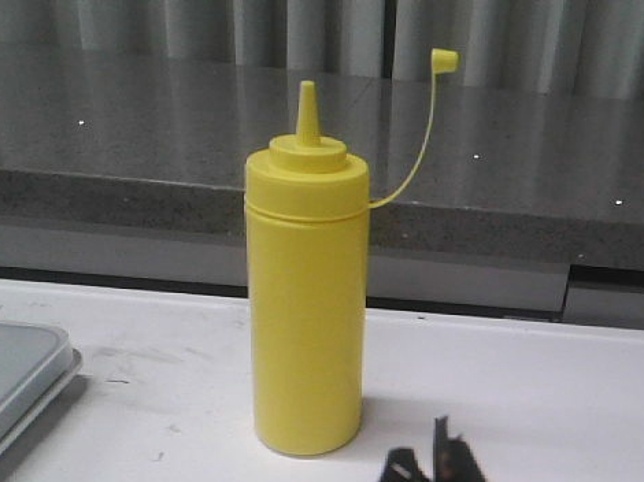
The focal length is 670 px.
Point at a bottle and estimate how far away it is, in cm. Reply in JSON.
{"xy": [307, 185], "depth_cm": 30.8}
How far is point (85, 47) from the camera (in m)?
1.06
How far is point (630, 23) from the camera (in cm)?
105.0
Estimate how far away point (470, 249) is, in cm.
52.4
